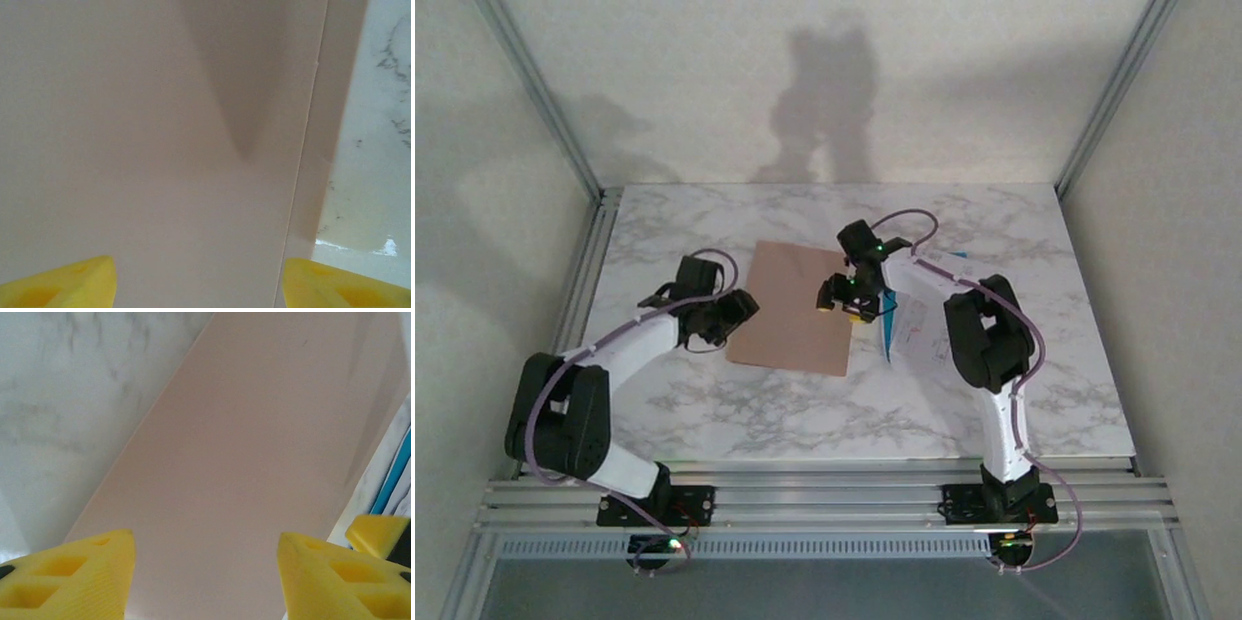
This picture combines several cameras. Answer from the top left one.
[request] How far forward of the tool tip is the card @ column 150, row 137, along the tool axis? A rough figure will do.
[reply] 4 cm or so.
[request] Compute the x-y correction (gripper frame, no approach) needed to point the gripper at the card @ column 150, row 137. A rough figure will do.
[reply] Correction is 2 cm to the left and 3 cm up.
